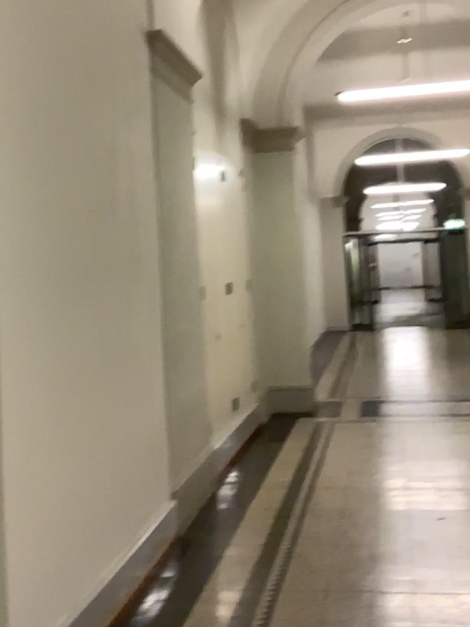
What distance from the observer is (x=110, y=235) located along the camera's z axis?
4475mm

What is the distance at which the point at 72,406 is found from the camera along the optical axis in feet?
14.0

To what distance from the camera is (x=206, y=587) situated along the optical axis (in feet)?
16.3

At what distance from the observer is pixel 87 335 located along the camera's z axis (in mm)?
4418

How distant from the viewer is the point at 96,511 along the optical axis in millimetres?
4469

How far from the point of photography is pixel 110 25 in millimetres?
4508
